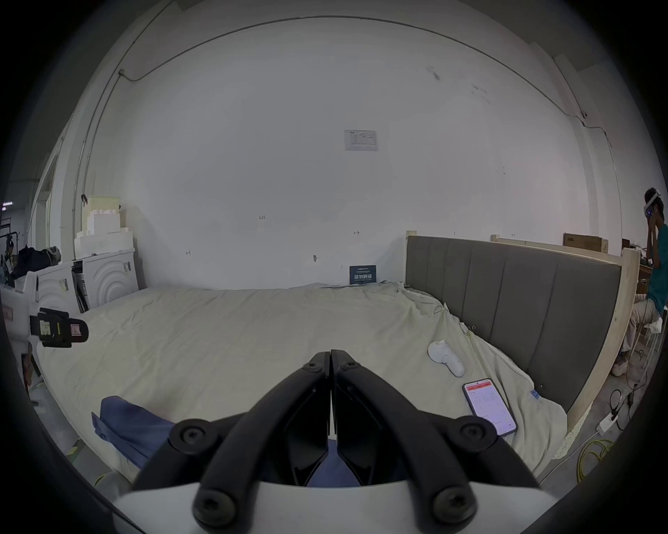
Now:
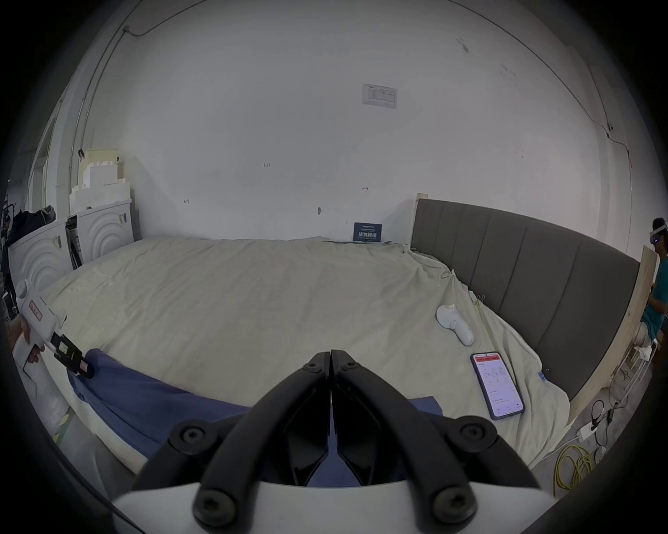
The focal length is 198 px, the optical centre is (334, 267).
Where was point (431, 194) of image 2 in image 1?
[419, 231]
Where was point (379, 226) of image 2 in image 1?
[373, 267]
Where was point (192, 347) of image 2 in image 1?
[206, 395]
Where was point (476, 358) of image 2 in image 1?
[467, 387]
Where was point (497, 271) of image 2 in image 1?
[483, 301]
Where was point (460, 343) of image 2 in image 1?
[452, 375]
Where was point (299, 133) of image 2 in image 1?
[290, 185]
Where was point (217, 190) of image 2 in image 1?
[217, 242]
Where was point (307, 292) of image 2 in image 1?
[307, 341]
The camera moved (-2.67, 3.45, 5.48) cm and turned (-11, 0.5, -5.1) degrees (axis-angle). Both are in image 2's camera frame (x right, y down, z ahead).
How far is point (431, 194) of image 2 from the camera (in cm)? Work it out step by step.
Match in image 1: (419, 231)
Lens distortion: too large to triangulate
Estimated depth ≈ 112.6 cm
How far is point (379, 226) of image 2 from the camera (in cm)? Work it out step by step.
Match in image 1: (373, 267)
Lens distortion: small
Without the rotation = (373, 267) rotated by (11, -0.5, 5.1) degrees = (373, 232)
Disparity in x = 373 - 379 = -6 px, too small to triangulate
Estimated depth ≈ 120.9 cm
